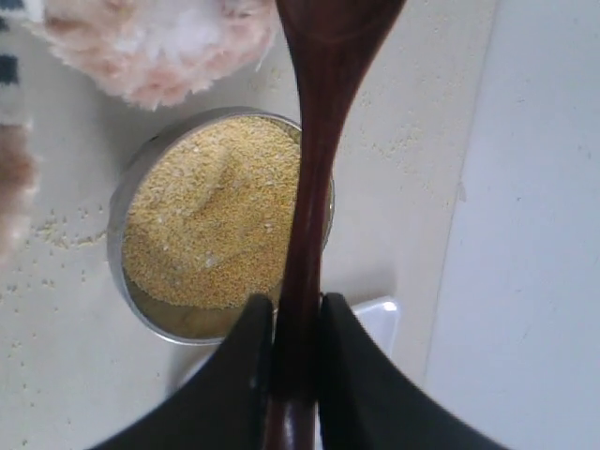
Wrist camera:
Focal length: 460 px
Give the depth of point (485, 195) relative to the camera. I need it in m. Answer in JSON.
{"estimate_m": 0.505}

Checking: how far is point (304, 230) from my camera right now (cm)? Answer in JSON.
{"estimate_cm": 10.6}

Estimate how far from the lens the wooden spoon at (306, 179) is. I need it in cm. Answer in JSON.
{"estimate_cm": 10.8}

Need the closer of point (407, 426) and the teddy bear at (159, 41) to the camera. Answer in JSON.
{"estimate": "point (407, 426)"}

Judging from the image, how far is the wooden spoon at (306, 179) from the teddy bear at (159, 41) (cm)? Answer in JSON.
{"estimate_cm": 7.5}

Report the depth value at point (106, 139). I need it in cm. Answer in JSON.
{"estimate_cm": 26.1}

